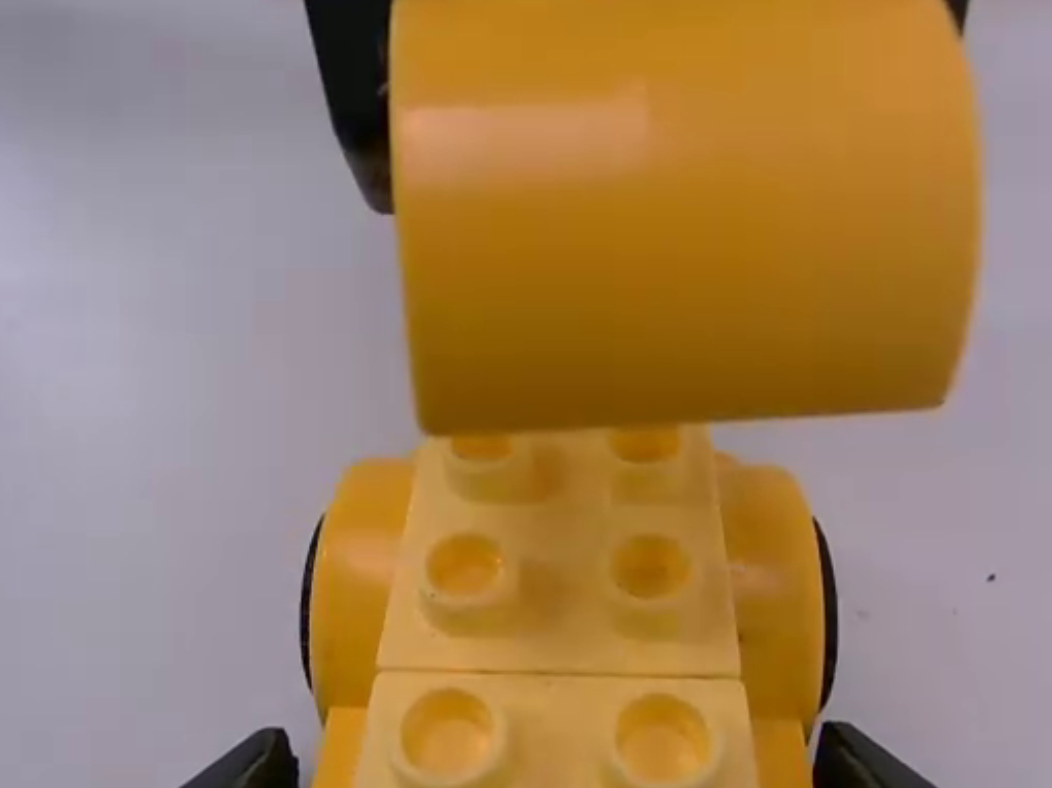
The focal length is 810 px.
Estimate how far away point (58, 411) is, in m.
0.15
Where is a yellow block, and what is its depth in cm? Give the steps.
Pixel: (687, 188)
Edges: (397, 204), (977, 187)
Size in the image = sqrt((977 - 397)**2 + (204 - 187)**2) = 580 px
Real size ~ 3.5 cm
Depth = focal length * real size / size in the image = 810 * 3.5 / 580 = 4.9 cm
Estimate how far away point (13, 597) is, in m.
0.12
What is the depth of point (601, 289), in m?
0.05
